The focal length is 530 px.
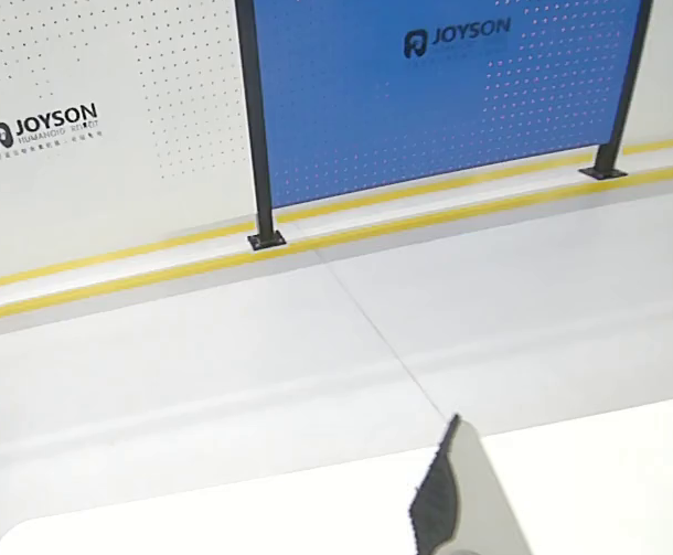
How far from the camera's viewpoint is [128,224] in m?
1.995

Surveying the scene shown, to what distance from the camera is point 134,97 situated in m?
1.818

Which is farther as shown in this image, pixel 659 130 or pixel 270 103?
pixel 659 130

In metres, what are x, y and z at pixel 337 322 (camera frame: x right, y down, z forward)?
(0.004, 0.139, 1.720)

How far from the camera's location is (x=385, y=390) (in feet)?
4.784

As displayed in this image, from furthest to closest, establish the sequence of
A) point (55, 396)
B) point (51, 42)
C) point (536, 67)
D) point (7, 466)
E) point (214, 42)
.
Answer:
point (536, 67) > point (214, 42) > point (51, 42) > point (55, 396) > point (7, 466)

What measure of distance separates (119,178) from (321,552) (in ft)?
5.924

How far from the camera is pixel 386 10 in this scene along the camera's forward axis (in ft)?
6.687

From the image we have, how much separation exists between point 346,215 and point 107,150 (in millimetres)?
957

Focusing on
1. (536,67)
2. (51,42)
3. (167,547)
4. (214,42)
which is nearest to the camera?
(167,547)

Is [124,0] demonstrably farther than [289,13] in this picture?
No

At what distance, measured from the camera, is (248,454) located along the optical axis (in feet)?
4.128

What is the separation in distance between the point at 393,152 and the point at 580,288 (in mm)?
853

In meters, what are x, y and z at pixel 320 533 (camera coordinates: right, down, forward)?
(-0.007, 0.197, 0.394)

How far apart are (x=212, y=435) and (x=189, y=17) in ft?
4.336

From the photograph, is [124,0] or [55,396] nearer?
[55,396]

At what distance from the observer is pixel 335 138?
2172 mm

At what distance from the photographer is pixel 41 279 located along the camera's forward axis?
1.927m

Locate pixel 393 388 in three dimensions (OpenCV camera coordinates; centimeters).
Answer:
(15.4, 29.3, 145.8)

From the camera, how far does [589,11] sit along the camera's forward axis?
2.315 m

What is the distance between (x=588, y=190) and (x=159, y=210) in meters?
1.658

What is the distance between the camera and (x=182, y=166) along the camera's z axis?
6.520 ft

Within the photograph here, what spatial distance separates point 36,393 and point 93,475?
1.379 ft
